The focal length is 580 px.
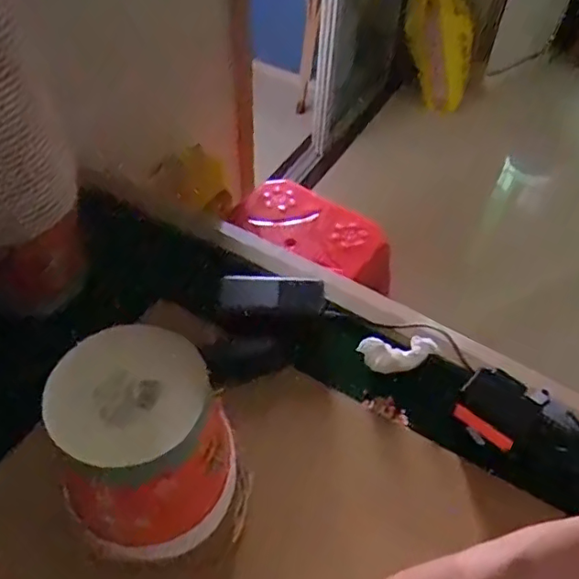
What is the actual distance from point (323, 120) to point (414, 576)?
212.9 cm

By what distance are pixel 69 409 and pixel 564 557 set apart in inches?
14.15

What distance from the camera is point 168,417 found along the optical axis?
0.450 metres

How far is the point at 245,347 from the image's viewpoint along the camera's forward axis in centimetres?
69.5

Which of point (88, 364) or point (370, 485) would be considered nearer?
point (88, 364)

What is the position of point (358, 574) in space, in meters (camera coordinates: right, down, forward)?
(0.071, 0.295, 0.599)

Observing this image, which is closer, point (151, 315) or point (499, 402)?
point (499, 402)

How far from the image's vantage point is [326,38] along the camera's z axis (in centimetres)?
212.7

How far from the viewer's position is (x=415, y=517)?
632mm

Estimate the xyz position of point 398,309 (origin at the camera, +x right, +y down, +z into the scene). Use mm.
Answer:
(141, 25, 747)

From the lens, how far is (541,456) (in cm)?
61.2

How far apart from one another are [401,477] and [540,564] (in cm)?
28.8

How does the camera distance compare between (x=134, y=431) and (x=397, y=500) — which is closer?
(x=134, y=431)

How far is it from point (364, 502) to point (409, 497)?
0.051 metres

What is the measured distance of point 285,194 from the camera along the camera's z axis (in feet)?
3.791

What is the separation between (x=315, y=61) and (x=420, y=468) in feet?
6.272

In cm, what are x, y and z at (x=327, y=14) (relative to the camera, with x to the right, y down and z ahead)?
(13.7, -99.4, 209.6)

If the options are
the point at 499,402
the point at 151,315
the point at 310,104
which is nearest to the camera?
the point at 499,402

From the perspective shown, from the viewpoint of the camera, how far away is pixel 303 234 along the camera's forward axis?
1.070 m

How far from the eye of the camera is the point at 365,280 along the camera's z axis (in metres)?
1.059

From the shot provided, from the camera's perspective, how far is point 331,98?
2.227 m

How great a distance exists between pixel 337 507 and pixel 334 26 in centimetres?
185.8

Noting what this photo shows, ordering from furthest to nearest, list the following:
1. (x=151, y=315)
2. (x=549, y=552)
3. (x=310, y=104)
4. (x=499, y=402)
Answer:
(x=310, y=104) > (x=151, y=315) > (x=499, y=402) > (x=549, y=552)
